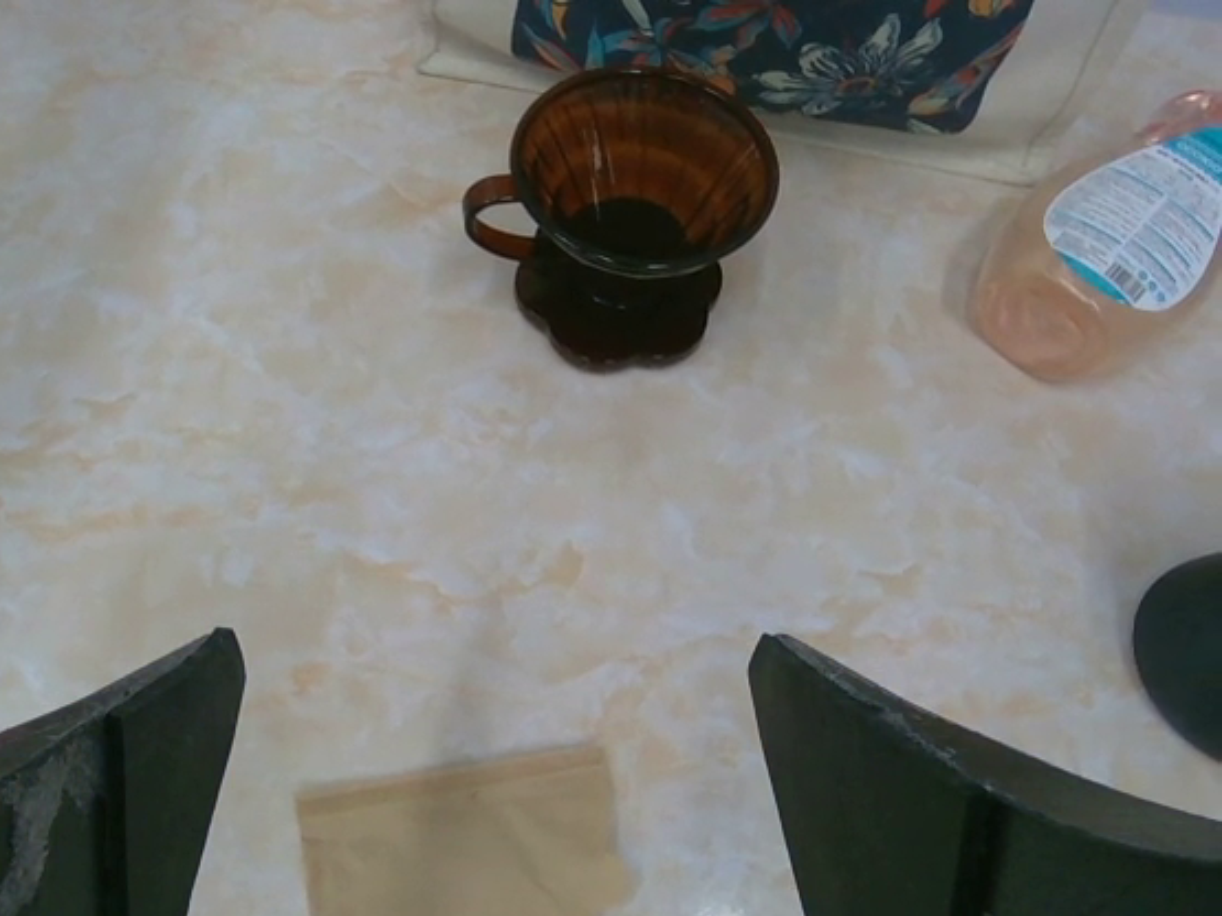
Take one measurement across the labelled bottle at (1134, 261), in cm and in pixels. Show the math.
Physical span ≈ 8.7 cm
Edge pixels: (1067, 167), (1175, 320)
Span in the image = √((1175 - 1067)² + (320 - 167)²) = 187 px
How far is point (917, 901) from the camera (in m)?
0.091
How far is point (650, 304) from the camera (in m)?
0.393
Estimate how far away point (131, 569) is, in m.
0.351
